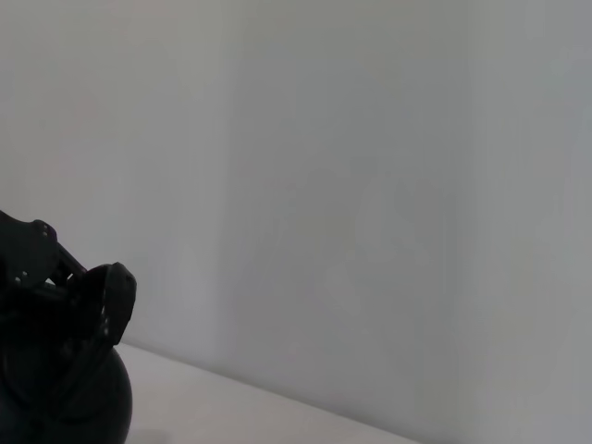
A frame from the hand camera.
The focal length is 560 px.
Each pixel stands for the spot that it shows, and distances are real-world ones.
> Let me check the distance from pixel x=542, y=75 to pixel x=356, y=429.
Around 12.8 in.
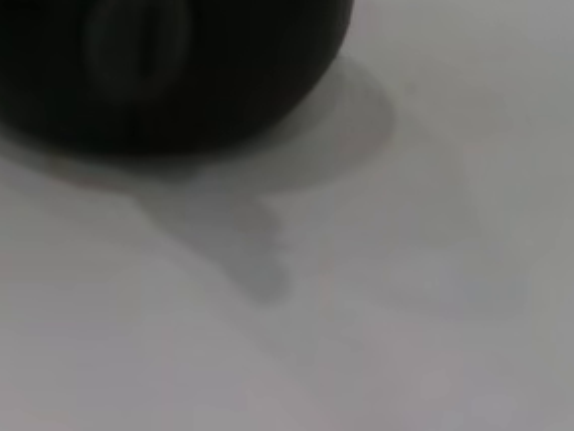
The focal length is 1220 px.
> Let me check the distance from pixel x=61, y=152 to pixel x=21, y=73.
Around 1.6 in.
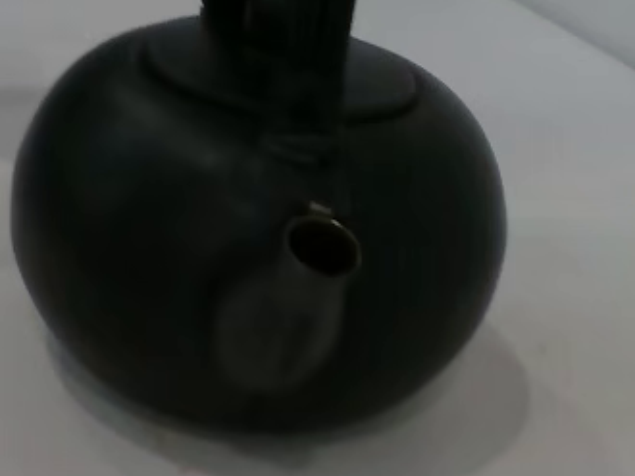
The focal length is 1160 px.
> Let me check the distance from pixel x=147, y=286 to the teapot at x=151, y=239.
Around 0.4 in.
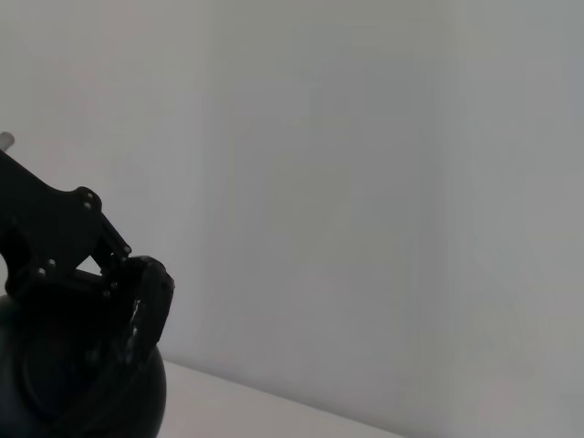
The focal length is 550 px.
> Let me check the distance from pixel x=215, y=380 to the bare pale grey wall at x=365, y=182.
Around 10.7 in.
